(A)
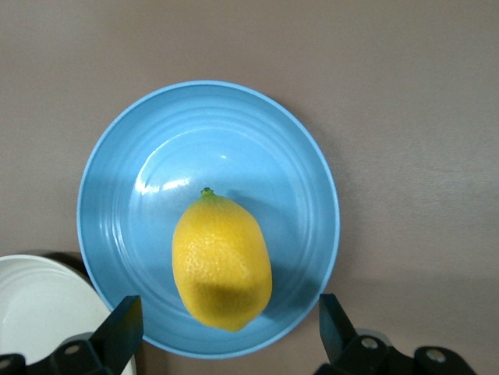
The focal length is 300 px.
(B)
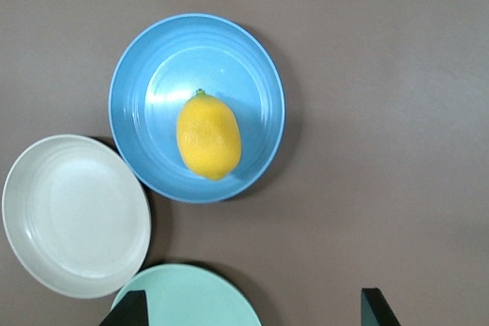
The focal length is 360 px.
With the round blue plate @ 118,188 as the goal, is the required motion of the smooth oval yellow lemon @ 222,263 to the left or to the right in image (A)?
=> left
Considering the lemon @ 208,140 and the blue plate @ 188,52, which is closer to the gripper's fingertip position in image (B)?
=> lemon
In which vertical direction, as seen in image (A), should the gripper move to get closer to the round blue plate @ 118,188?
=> up
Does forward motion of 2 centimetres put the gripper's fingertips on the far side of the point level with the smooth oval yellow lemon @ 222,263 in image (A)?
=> Yes.
